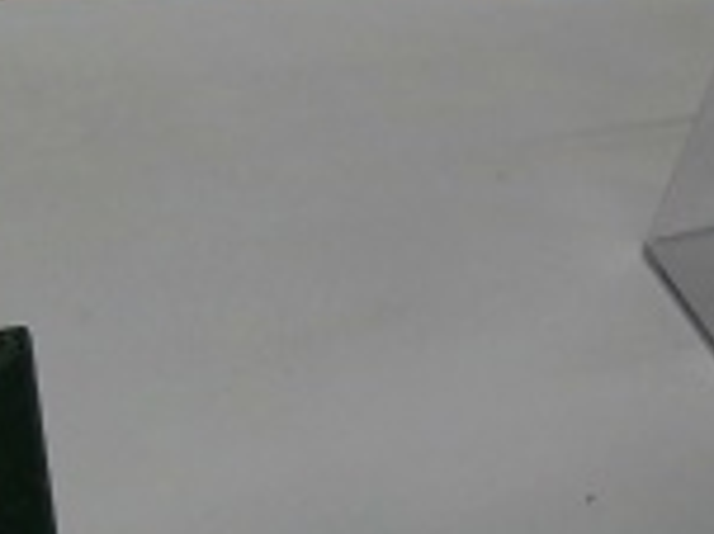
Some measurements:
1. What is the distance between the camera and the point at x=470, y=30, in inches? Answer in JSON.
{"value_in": 13.8}
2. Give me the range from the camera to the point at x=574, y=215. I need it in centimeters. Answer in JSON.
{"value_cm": 29.0}
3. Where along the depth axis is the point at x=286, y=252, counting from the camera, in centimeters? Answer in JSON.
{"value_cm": 26.8}
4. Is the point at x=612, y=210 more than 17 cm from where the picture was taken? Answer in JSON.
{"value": true}
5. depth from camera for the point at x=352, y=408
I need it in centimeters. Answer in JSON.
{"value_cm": 23.5}
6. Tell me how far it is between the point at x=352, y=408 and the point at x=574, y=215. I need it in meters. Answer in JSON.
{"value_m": 0.096}
